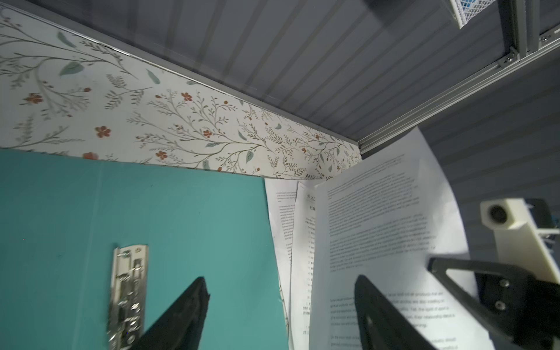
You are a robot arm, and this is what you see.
State which side of the image the silver clip @ x=127, y=303 should be moved toward to align with the gripper.
Answer:
right
Which vertical direction in the image should the gripper move in to avoid contact with the silver clip @ x=127, y=303?
Answer:
up
gripper goes 20 cm forward, fingertips short of the silver clip @ x=127, y=303? Reply YES or NO.
Answer:
NO
